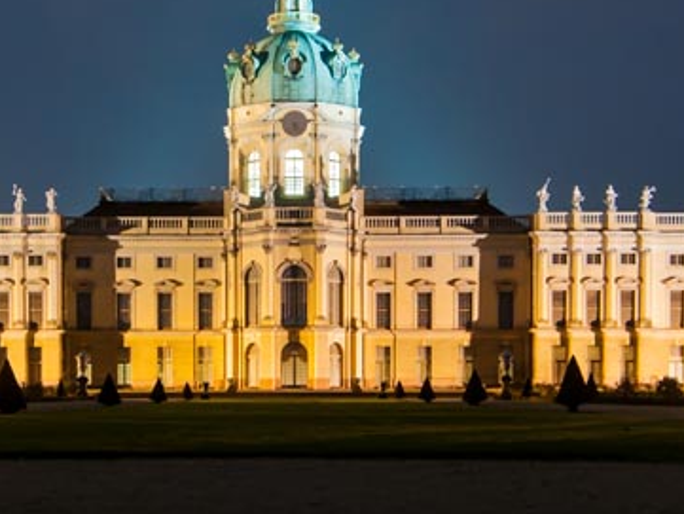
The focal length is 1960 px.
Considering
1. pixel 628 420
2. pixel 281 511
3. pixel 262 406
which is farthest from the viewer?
pixel 262 406

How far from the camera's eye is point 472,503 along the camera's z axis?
19.9 metres

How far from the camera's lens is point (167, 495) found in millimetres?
20914

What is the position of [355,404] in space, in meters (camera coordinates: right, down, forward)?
(0.41, 4.63, 61.78)

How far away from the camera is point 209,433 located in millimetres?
37091

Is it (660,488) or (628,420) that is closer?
(660,488)

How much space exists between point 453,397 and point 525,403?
1164cm

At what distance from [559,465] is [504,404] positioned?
1373 inches

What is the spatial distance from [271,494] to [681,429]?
63.2 feet

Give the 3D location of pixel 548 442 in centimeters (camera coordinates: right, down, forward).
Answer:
(338, 304, 3241)

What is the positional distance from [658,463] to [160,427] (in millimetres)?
14921

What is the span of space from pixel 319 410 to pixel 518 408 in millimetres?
5955

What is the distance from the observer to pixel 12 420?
45.9 meters

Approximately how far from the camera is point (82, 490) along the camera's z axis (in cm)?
2177

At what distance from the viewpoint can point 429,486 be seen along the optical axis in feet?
73.4

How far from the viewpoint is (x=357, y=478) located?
2380cm

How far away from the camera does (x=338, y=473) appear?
2500 centimetres

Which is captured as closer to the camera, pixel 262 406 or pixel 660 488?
pixel 660 488

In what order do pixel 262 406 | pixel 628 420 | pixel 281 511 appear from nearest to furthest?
pixel 281 511 < pixel 628 420 < pixel 262 406

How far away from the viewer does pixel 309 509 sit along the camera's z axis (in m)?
19.1

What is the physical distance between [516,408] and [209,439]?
22.9 m

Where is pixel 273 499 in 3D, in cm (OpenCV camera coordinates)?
(-70, 250, 2030)
